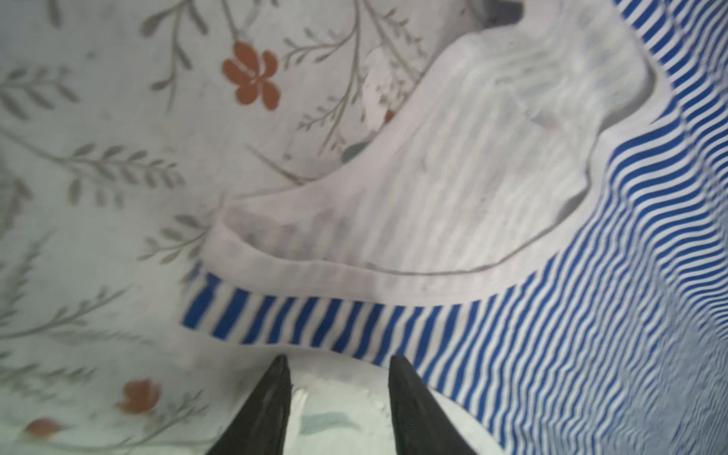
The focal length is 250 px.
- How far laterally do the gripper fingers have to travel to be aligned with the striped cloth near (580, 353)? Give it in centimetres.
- The lateral offset of the striped cloth near (580, 353) from the gripper fingertips is 15 cm to the right.
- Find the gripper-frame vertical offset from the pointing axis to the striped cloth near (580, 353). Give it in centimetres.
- The up/down offset of the striped cloth near (580, 353) from the tool axis, in the gripper's frame, is 5 cm down.
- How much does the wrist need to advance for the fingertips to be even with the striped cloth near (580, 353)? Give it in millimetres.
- The approach depth from the fingertips to the striped cloth near (580, 353) is about 48 mm.
